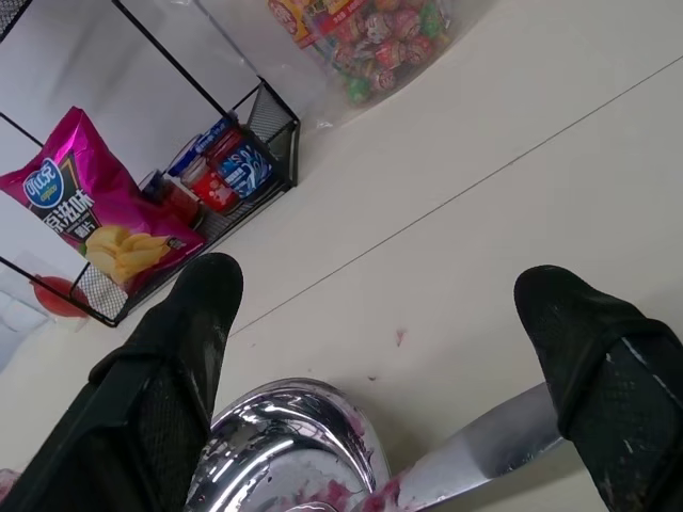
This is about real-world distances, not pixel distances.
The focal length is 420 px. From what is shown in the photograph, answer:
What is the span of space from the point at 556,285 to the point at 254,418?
0.501 feet

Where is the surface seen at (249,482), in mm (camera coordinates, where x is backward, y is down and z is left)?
(-193, 105, 41)

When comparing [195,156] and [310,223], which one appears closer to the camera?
[310,223]

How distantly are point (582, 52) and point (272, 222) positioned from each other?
269mm

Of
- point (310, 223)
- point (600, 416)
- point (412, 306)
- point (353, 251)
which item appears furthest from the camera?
point (310, 223)

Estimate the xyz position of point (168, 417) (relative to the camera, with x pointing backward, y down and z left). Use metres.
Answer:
(-0.066, 0.026, 0.027)

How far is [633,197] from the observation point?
0.539 ft

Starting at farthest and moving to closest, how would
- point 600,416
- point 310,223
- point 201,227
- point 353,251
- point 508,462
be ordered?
point 201,227 > point 310,223 > point 353,251 > point 508,462 > point 600,416

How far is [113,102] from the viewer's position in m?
0.59

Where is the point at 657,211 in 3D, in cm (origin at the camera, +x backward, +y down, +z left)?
(-15.4, -1.6, -11.9)

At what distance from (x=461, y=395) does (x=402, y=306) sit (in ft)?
0.20

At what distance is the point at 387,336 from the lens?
202 millimetres

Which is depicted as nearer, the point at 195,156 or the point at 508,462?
the point at 508,462

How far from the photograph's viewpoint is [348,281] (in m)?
0.26

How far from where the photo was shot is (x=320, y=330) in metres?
0.24

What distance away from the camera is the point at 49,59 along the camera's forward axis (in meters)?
0.56

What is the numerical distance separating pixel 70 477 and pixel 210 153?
393mm

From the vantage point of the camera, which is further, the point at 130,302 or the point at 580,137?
the point at 130,302

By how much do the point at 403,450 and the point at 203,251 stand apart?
35.7 centimetres

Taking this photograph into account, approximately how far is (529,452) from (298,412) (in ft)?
0.29

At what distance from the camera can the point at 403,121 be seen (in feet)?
1.16

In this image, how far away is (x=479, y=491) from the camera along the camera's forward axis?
129 millimetres

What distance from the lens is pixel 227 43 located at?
53.0 centimetres
